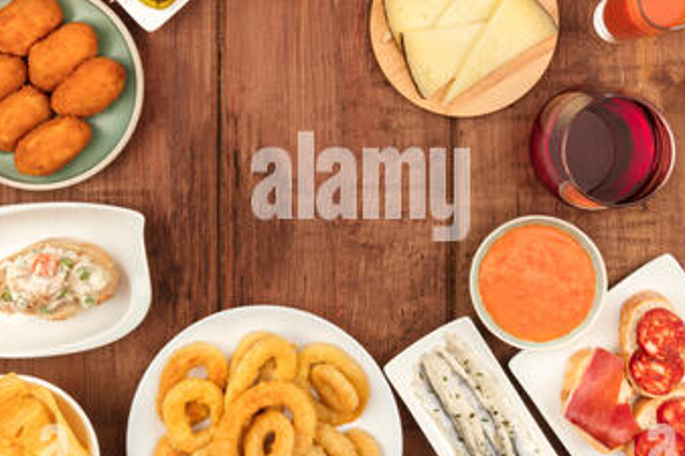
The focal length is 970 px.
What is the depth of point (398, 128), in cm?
78.3
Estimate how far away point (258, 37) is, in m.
0.78
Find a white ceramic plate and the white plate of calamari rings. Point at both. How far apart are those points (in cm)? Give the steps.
White ceramic plate: pixel (227, 341), depth ≈ 76.3 cm
White plate of calamari rings: pixel (264, 410), depth ≈ 74.9 cm
Gap in the image plane ≈ 5.9 cm
Depth gap = 76.3 − 74.9 = 1.4 cm
Total distance = √(gap in the image plane² + depth gap²) = √(5.9² + 1.4²) = 6.1 cm
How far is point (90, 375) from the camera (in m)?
0.78
